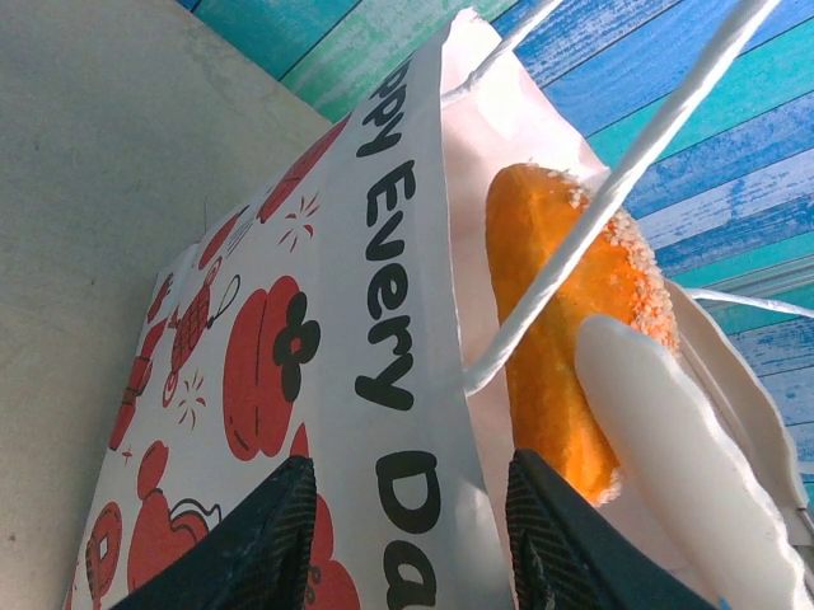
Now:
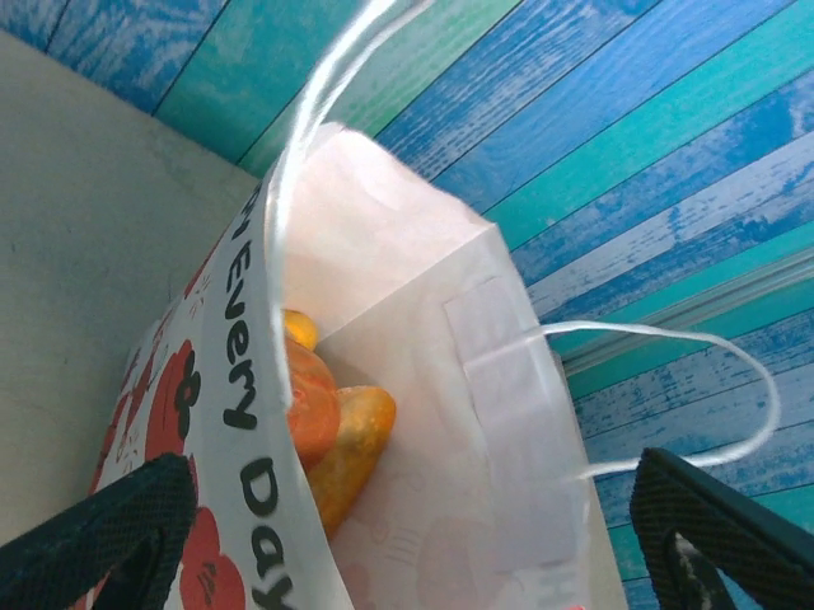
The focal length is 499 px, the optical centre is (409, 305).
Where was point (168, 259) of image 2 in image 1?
[204, 179]
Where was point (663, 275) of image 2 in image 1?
[708, 252]
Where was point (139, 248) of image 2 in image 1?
[174, 162]
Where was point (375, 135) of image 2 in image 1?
hidden
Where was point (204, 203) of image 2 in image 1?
[244, 120]
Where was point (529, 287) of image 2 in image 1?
hidden
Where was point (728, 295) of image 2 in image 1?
[771, 280]
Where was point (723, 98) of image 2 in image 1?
out of view
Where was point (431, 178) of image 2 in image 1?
hidden
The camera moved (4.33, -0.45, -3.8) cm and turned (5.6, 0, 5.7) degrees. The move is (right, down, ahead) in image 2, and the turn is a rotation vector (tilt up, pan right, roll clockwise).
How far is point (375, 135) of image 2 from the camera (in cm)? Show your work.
Match in image 1: hidden, so can't triangulate
Estimated depth ≈ 55.4 cm
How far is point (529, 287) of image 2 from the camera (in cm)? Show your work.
Match in image 1: hidden, so can't triangulate
Estimated depth ≈ 81.5 cm
